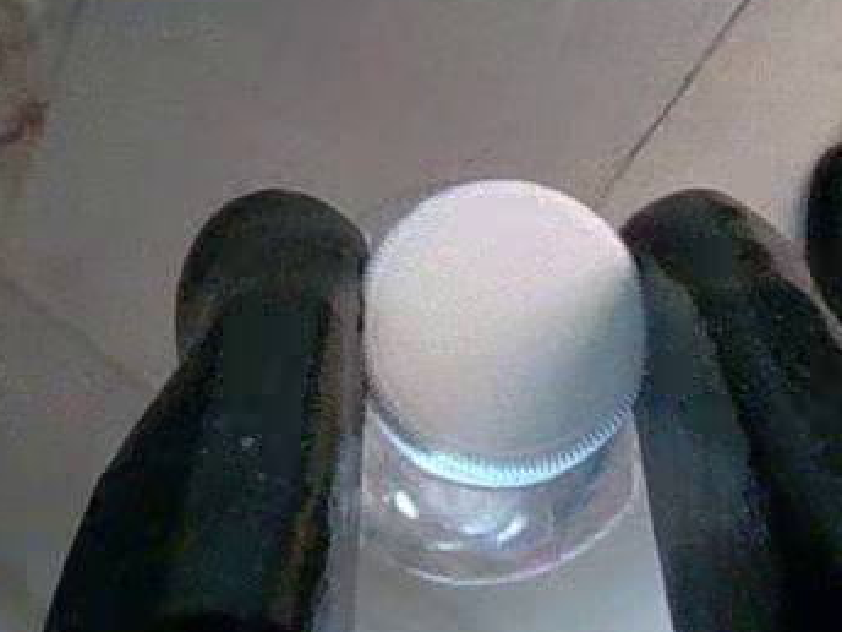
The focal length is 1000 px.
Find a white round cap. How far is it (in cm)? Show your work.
Pixel: (502, 295)
Opposite edges: (505, 182), (505, 486)
Size in the image = 486 - 182 = 304 px
Real size ≈ 2.8 cm
Depth = focal length × real size / size in the image = 1000 × 2.8 / 304 = 9.2 cm
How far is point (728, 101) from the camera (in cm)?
59.7
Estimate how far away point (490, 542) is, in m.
0.112
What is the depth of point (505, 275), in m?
0.091
